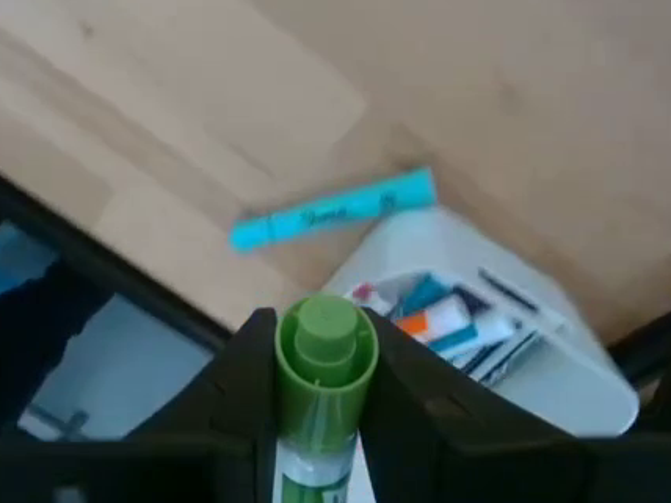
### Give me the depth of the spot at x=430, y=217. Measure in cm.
26.9 centimetres

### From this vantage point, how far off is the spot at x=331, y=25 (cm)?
24.2 centimetres

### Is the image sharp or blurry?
Somewhat blurry

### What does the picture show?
A gripper holds a green and white marker over a wooden table, near a white container of pens and other items and a teal marker lying on the table.

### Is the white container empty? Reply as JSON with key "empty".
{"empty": false}

